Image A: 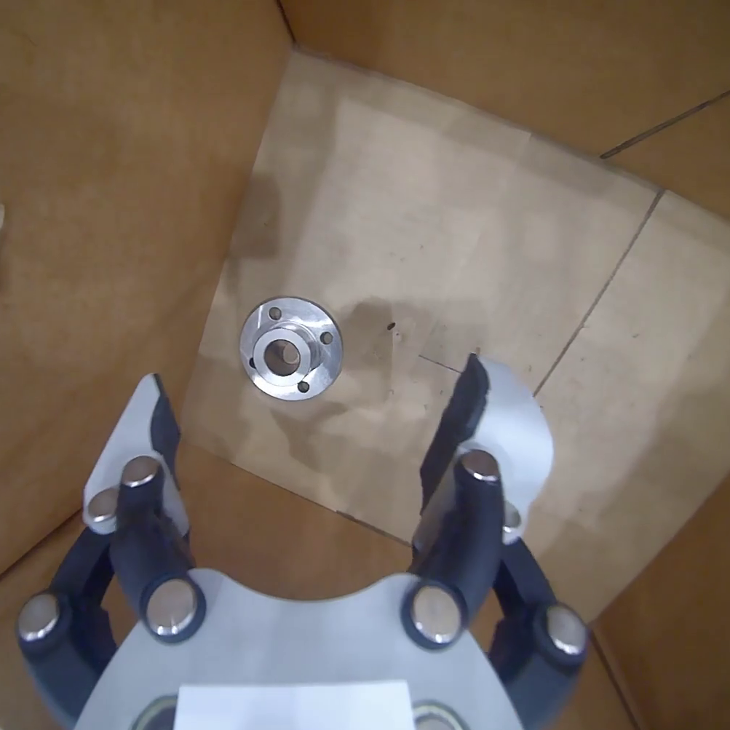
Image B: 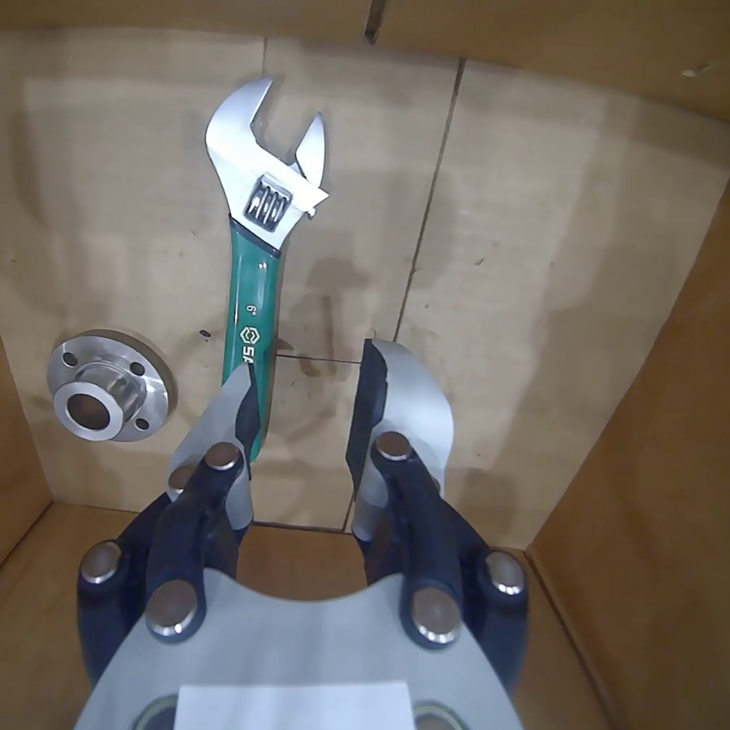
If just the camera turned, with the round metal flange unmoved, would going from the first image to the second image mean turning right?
yes
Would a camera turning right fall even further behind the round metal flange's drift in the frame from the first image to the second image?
yes
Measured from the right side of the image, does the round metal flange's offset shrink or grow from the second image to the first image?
shrink
